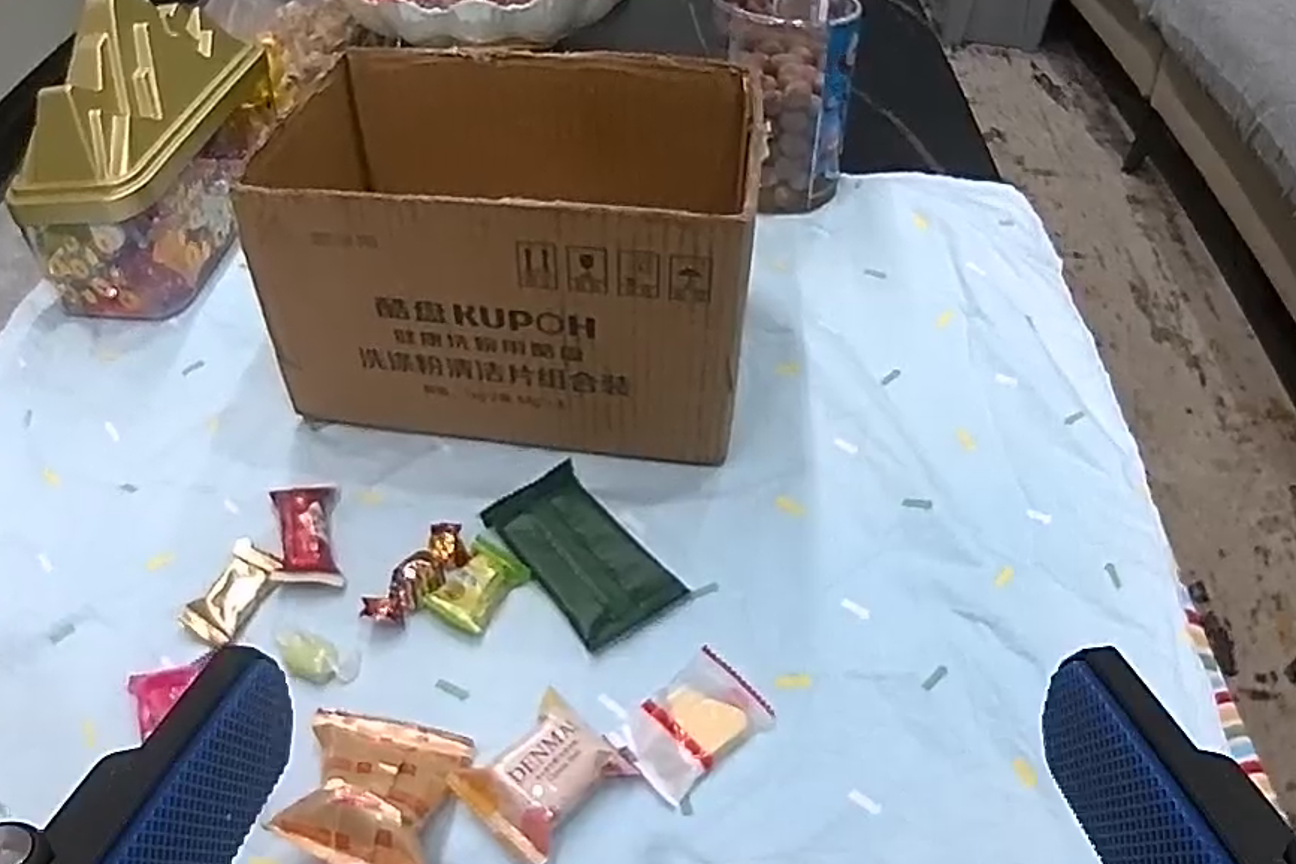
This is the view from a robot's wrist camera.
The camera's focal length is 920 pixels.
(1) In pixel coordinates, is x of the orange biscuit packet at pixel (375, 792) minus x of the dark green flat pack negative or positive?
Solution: negative
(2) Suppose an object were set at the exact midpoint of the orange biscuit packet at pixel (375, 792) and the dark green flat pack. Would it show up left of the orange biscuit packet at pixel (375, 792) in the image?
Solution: no
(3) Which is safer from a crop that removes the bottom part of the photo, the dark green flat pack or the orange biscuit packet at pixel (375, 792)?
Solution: the dark green flat pack
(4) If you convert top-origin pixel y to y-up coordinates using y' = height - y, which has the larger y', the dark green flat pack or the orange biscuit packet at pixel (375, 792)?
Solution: the dark green flat pack
